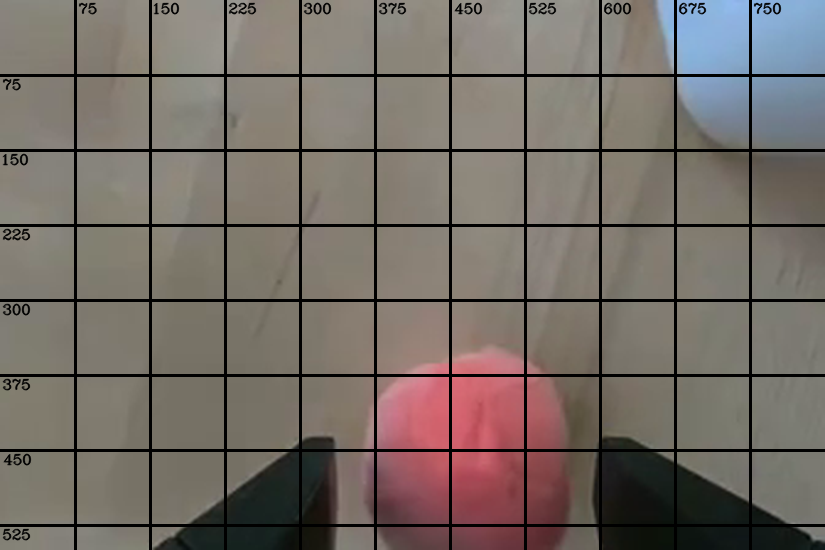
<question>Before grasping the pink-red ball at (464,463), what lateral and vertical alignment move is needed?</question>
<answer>left by 2 mm / up by 3 mm</answer>
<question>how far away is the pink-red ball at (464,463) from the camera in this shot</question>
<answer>108 mm</answer>
